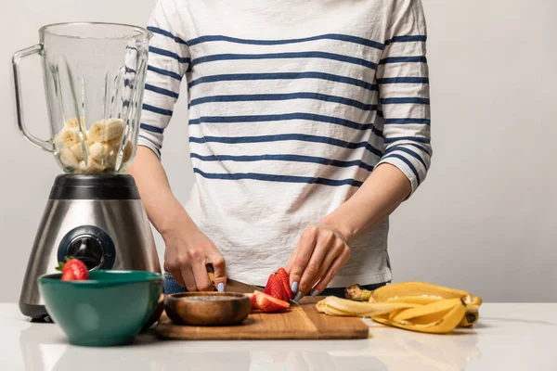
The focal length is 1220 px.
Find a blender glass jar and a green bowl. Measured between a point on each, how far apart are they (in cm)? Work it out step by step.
Blender glass jar: at (89, 93), depth ≈ 164.9 cm
Green bowl: at (101, 305), depth ≈ 138.1 cm
Difference in the image plane ≈ 26.7 cm
Depth difference = 164.9 − 138.1 = 26.8 cm
Total distance = √(difference in the image plane² + depth difference²) = √(26.7² + 26.8²) = 37.8 cm
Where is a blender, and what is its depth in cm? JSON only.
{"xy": [90, 150], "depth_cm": 157.6}
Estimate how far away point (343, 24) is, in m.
1.942
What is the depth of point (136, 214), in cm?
157.4
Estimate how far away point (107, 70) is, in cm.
164.1
